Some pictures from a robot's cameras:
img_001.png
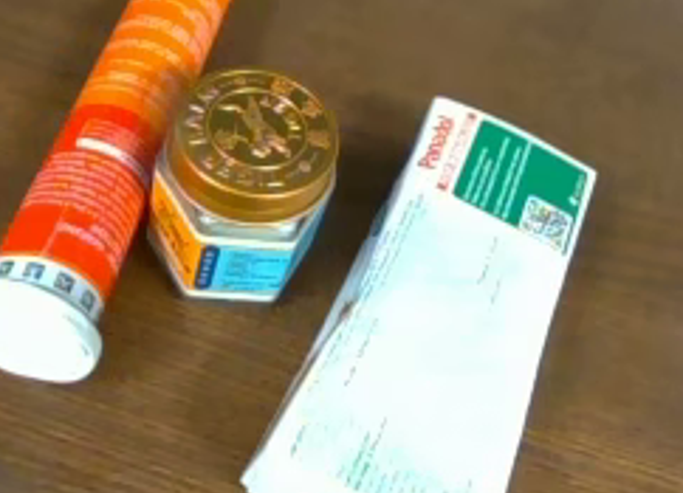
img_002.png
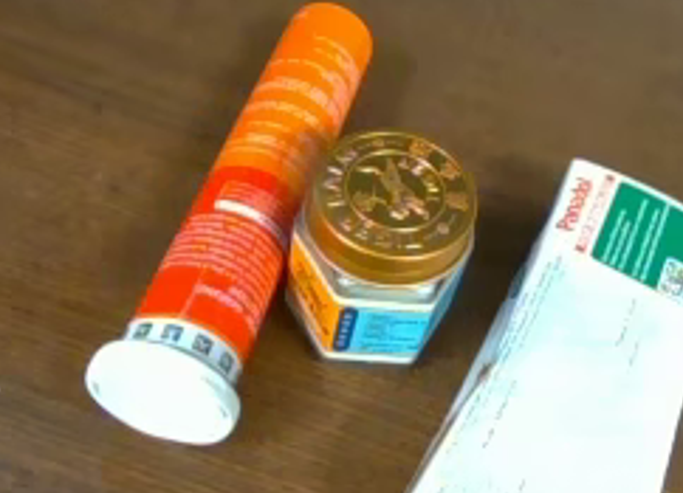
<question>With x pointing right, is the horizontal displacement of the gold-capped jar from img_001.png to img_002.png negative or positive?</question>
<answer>Positive</answer>
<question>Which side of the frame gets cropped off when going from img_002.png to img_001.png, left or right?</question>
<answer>Left</answer>
